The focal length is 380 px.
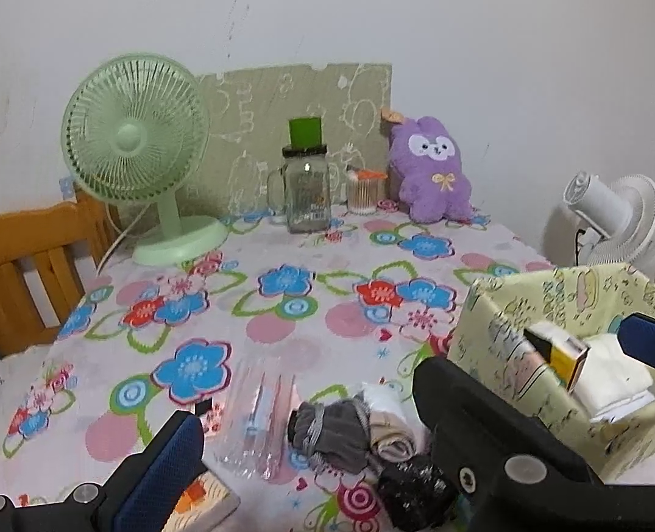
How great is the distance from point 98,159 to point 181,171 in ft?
0.403

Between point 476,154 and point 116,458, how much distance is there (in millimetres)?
814

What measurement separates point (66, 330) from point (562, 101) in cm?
106.5

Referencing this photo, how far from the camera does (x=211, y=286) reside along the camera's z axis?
18.84 inches

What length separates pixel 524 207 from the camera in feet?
2.703

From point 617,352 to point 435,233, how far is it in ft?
1.206

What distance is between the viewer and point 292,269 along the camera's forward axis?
1.655ft

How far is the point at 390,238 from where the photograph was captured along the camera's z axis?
0.579 meters

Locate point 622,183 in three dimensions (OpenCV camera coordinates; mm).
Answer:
(707, -226, 692)

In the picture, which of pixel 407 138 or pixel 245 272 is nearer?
pixel 245 272

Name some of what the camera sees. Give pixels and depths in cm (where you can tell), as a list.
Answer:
- flowered tabletop (290, 309): 41.9 cm
- glass jar (306, 193)
- green desk fan (131, 150): 42.4 cm
- purple plush rabbit (431, 169): 62.2 cm

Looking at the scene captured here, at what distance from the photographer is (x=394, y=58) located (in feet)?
2.095

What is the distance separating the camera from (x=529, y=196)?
813 mm

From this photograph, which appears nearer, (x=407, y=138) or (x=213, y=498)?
(x=213, y=498)

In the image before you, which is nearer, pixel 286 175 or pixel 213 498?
pixel 213 498

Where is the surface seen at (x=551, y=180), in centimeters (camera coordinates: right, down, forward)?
(55.1, -22.8, 80.1)

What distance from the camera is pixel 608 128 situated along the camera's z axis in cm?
75.0

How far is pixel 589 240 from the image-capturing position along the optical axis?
706 mm
